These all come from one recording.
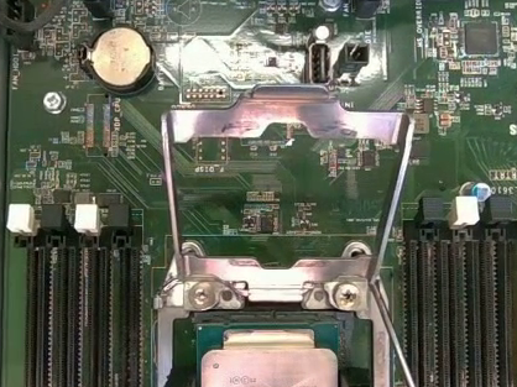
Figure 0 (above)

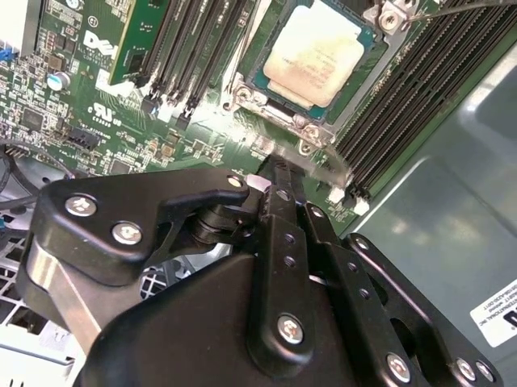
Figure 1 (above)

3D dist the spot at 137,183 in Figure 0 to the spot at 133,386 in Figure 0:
2.6 inches
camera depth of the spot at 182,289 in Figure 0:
6.3 inches
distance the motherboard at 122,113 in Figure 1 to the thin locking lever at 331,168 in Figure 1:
5.3 inches
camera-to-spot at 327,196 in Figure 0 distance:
6.5 inches
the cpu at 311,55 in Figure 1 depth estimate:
6.6 inches
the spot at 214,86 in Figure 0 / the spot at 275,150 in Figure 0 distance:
1.2 inches
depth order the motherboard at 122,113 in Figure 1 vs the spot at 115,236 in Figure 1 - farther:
the motherboard at 122,113 in Figure 1
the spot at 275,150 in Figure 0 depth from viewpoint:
6.5 inches
